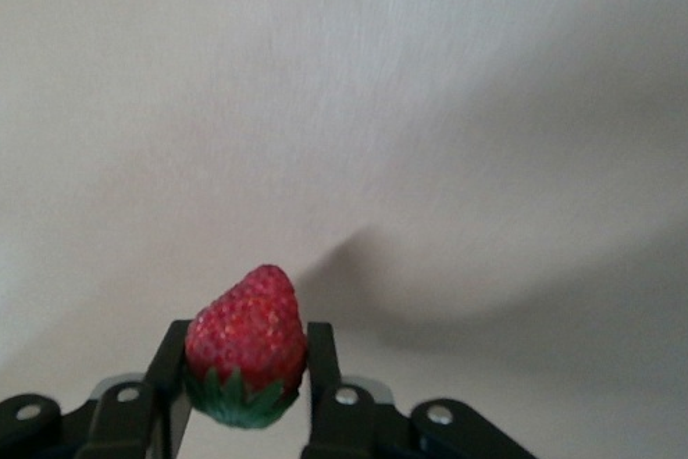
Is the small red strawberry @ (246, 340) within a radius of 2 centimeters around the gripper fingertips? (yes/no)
no

